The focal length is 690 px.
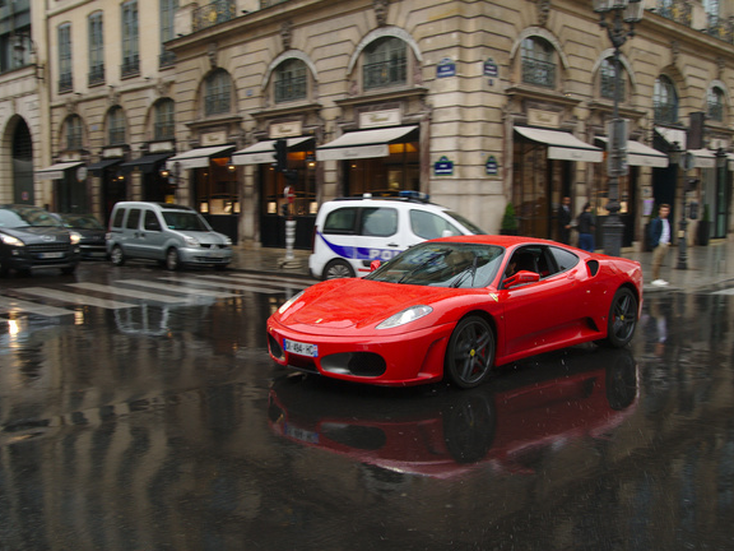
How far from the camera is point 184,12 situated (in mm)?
27377

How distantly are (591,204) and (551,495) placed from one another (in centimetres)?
1932

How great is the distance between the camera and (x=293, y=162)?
23.9 meters

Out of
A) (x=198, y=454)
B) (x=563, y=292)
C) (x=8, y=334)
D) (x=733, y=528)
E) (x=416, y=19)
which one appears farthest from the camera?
(x=416, y=19)

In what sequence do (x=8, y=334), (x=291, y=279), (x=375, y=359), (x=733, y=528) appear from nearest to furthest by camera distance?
(x=733, y=528) → (x=375, y=359) → (x=8, y=334) → (x=291, y=279)

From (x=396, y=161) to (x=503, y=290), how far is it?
14568 mm

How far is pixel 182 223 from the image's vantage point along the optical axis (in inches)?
718

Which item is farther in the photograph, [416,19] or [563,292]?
[416,19]

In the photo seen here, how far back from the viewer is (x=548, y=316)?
6757mm

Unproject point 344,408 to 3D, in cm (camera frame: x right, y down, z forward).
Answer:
(-18, 105, 541)

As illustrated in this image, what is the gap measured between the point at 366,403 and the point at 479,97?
14101 mm

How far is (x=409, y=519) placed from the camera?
3.46m

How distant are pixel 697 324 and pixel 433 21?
12.1 meters

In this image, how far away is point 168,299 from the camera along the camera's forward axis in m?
11.7

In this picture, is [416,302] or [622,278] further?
[622,278]

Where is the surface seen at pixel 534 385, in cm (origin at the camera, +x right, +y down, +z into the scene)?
(151, 99, 619)

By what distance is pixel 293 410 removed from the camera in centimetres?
537

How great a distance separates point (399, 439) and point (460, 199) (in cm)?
1425

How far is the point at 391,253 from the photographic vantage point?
1272 cm

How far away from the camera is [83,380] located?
6.33m

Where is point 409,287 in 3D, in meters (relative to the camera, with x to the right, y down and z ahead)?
(0.39, 0.11, 6.34)

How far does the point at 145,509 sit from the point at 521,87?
17440mm

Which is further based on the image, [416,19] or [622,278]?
[416,19]
